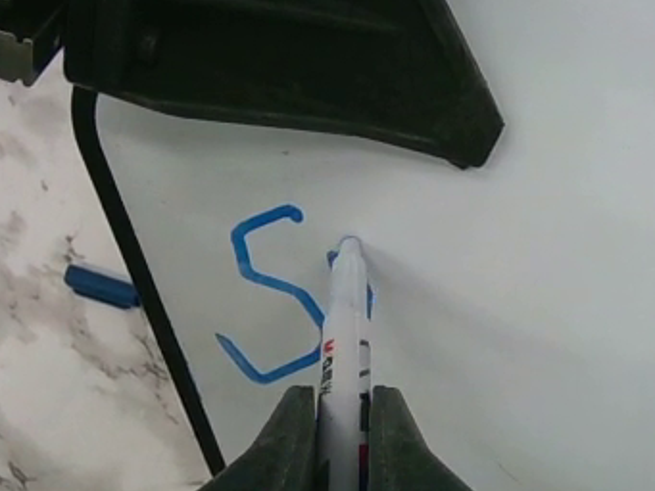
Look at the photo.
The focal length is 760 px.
In this image, the depth of point 600,8 is roughly 5.9 in.
In this image, the depth of point 492,265 is roughly 7.1 in.
In this image, the depth of point 79,94 is roughly 7.0 in.
In this image, the depth of point 500,0 is roughly 6.1 in.
